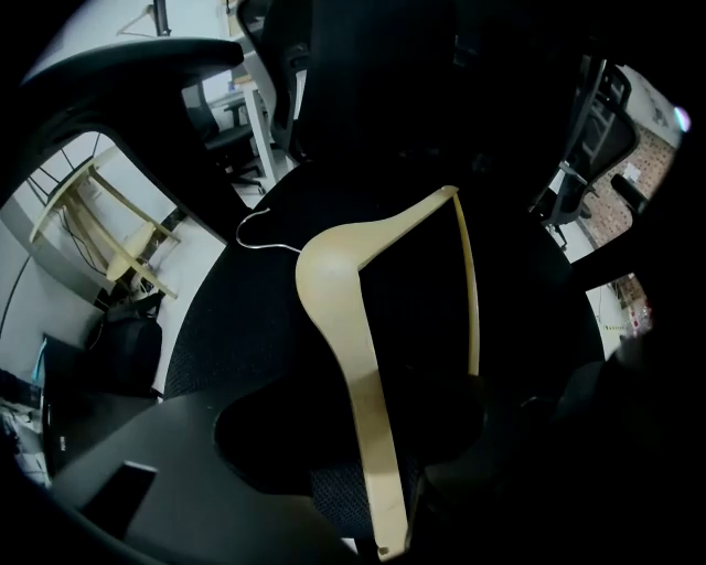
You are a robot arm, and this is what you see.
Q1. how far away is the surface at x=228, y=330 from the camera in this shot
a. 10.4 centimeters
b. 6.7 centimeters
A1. a

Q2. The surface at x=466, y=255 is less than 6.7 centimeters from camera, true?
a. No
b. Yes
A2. a

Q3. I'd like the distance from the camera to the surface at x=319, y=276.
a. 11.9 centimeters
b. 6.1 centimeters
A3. a

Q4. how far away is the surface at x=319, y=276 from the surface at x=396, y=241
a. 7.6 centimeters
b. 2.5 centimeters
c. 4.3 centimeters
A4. a

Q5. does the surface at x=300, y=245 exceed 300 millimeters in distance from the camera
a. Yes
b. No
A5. b

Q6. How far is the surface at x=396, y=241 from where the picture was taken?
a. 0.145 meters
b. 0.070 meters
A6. a

